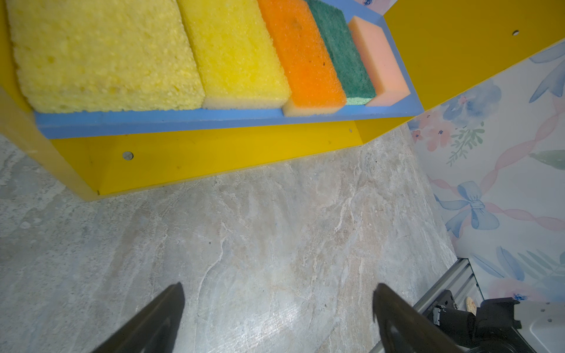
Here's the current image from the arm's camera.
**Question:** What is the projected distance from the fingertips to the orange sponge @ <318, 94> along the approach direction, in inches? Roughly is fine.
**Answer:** 5 in

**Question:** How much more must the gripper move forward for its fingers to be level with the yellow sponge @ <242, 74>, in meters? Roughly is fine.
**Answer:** 0.10 m

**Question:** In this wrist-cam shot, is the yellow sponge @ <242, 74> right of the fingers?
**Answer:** No

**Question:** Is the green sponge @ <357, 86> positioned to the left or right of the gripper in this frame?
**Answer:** Right

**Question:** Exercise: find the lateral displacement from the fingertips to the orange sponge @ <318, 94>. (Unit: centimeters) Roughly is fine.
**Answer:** Right by 4 cm

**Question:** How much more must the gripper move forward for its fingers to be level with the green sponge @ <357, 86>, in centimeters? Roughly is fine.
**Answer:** 18 cm

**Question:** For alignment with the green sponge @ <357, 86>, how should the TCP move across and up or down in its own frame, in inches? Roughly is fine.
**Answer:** Right by 4 in; up by 3 in

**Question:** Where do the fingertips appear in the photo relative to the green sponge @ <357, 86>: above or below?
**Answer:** Below

